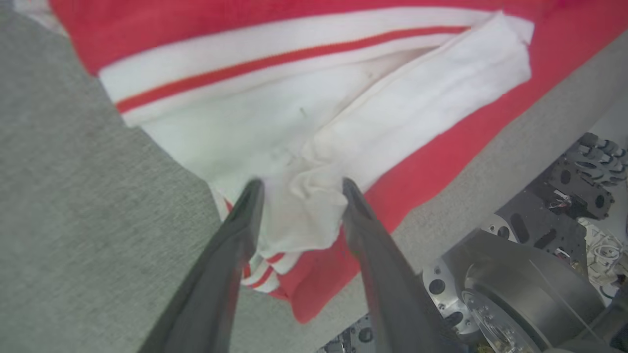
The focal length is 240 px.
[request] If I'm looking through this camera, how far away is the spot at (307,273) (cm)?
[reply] 12.7 centimeters
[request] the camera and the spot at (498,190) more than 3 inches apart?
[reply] Yep
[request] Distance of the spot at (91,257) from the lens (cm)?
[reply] 10.6 centimeters
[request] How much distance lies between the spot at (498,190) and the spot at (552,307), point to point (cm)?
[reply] 26.4 centimeters
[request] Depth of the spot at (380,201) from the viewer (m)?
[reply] 0.125 meters
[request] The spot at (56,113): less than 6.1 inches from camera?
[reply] Yep
